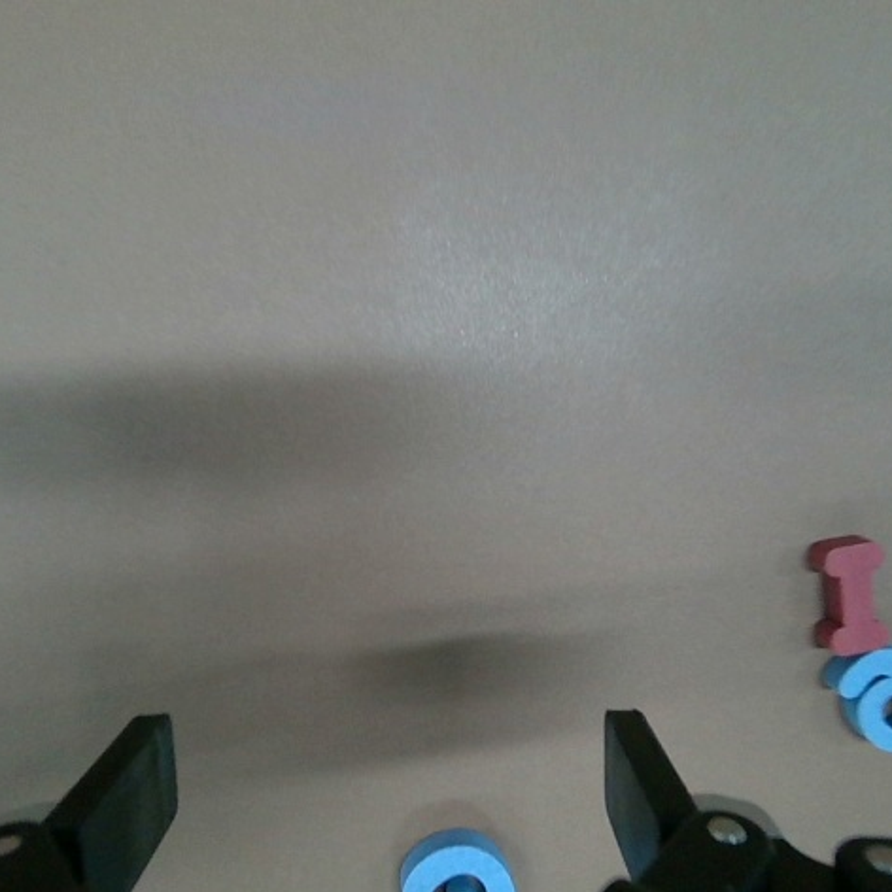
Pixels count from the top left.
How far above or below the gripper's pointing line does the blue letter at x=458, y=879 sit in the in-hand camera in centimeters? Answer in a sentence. Measured in the wrist cam image, the blue letter at x=458, y=879's vertical distance from the end effector's aim line is 7 centimeters down.
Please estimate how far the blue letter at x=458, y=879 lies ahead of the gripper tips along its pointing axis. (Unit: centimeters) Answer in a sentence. Along the gripper's pointing direction, the blue letter at x=458, y=879 lies ahead of the fingertips by 4 centimeters.
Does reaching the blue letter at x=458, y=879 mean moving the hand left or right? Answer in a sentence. To center on the blue letter at x=458, y=879, the arm must translate right.
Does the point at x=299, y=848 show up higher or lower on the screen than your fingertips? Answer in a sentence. In the photo, the point at x=299, y=848 appears lower than the fingertips.
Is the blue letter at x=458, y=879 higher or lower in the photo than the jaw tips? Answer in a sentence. In the photo, the blue letter at x=458, y=879 appears lower than the jaw tips.
